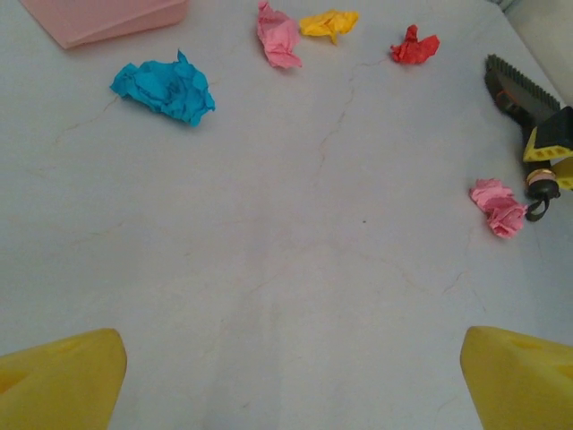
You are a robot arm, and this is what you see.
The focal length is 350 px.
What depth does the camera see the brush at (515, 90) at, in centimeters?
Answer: 48.6 cm
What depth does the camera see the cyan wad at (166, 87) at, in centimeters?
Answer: 24.3 cm
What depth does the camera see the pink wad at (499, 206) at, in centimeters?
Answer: 35.2 cm
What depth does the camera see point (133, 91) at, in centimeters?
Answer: 23.0 cm
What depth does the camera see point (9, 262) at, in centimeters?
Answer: 17.3 cm
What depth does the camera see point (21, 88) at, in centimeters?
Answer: 21.4 cm
